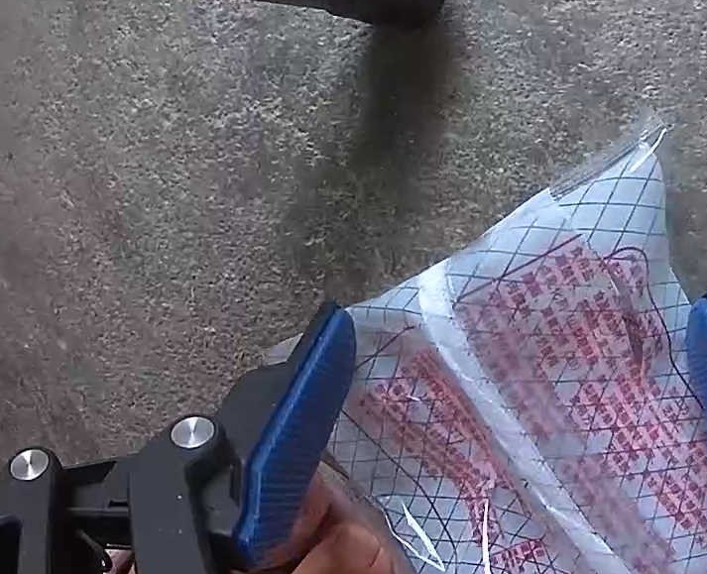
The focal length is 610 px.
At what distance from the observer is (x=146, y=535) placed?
0.215 ft

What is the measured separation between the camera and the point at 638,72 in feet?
0.38

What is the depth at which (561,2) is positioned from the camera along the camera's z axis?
0.12m

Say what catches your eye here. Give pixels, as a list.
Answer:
- printed wrapper (555, 436)

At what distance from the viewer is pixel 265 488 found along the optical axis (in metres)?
0.08

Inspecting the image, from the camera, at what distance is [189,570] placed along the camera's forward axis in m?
0.06

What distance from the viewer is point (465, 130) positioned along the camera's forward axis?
0.14 metres

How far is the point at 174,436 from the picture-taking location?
0.269 feet
